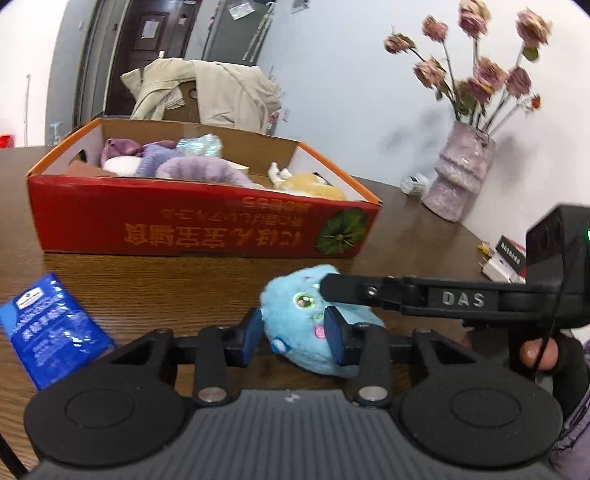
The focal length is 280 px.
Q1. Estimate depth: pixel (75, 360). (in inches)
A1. Close to 3.7 in.

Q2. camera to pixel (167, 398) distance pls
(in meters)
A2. 0.053 m.

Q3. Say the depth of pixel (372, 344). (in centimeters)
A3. Roughly 8.5 cm from the viewpoint.

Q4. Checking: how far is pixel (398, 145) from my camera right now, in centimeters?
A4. Estimated at 84.6 cm.

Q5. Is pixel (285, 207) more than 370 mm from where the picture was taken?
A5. No.

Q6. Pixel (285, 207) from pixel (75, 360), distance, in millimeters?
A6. Just about 185 mm.

